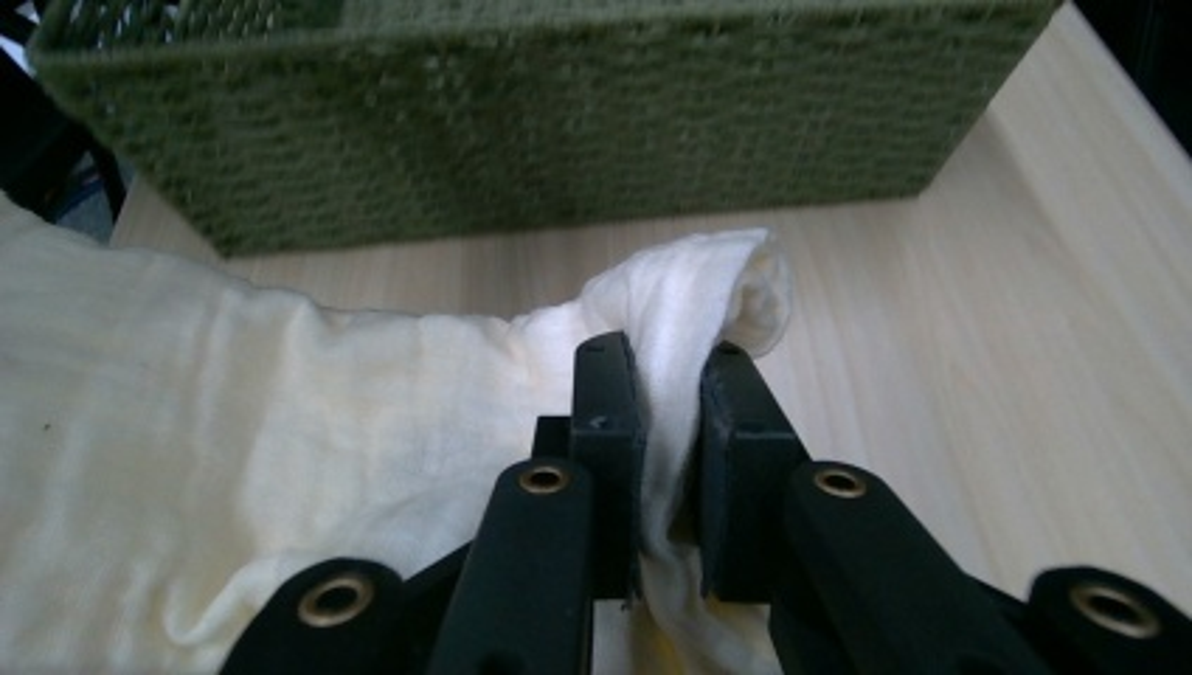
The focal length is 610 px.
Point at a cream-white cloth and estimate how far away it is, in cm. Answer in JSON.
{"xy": [251, 434], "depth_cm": 11.7}
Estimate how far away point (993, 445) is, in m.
0.264
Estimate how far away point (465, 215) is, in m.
0.303
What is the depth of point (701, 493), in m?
0.084
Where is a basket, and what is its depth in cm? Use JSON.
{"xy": [344, 122], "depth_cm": 24.2}
